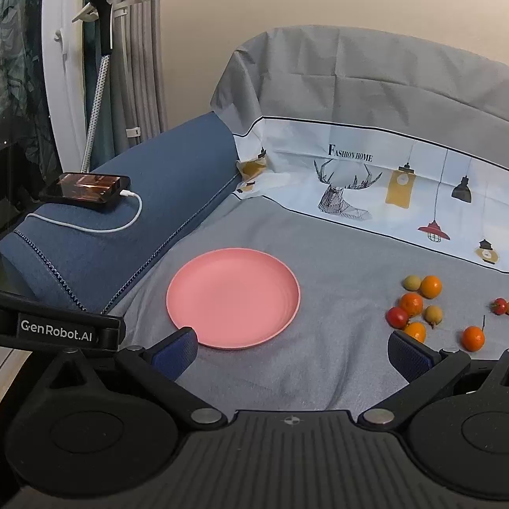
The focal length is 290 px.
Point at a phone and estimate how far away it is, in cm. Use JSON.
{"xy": [96, 191], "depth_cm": 33.9}
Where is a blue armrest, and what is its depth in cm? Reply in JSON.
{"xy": [181, 172], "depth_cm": 48.7}
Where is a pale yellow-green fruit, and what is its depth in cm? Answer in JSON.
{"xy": [412, 281], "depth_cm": 46.6}
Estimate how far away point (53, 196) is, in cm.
31.9
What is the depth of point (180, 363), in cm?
11.1
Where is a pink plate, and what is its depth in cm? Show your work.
Pixel: (238, 297)
Edges: (166, 298), (300, 298)
Size in pixels = 300 − 166 = 134 px
True size ≈ 19.4 cm
Depth = focal length × true size / size in pixels = 290 × 19.4 / 134 = 42.0 cm
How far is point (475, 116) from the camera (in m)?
0.543
